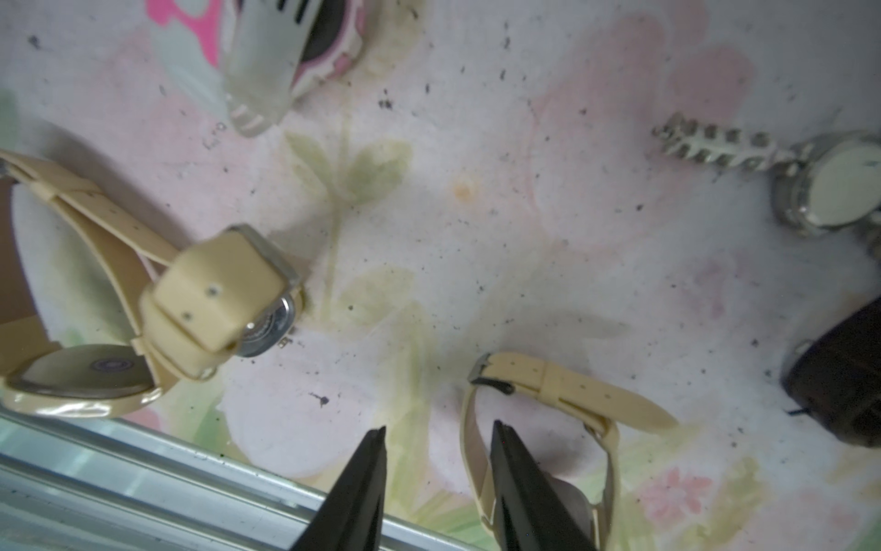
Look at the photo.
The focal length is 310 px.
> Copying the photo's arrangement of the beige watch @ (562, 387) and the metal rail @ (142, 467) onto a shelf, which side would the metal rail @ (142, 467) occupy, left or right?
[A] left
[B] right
A
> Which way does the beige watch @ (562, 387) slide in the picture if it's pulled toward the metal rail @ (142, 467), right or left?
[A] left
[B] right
A
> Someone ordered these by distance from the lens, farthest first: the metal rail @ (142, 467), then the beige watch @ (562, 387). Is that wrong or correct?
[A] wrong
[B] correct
B
